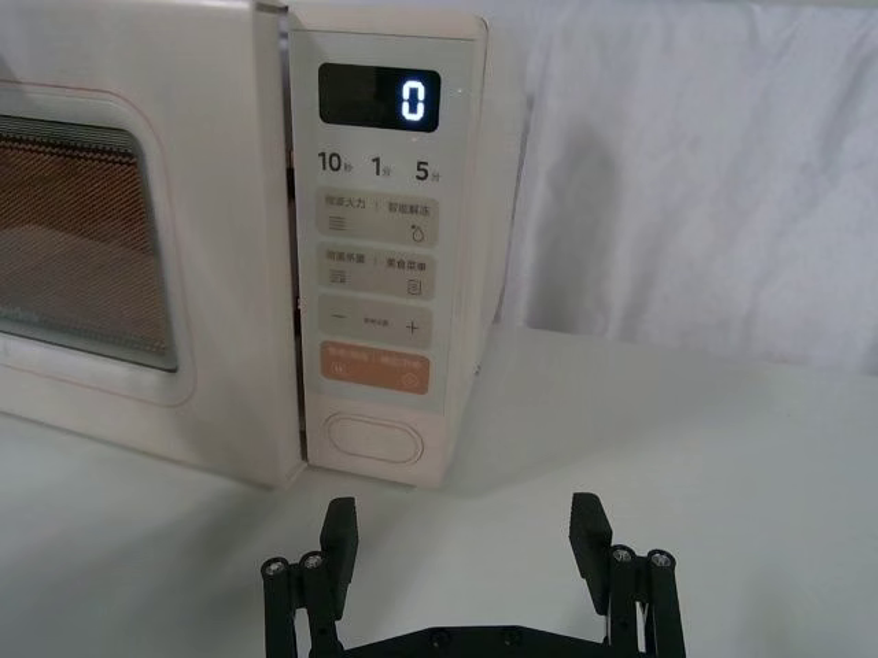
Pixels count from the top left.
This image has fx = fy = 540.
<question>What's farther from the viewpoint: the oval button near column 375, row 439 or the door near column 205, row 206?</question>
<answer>The oval button.</answer>
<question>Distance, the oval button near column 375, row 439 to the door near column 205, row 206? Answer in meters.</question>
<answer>Looks like 0.151 m.</answer>
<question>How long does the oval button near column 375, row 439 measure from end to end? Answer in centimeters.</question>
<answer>It comes to about 5.8 cm.</answer>
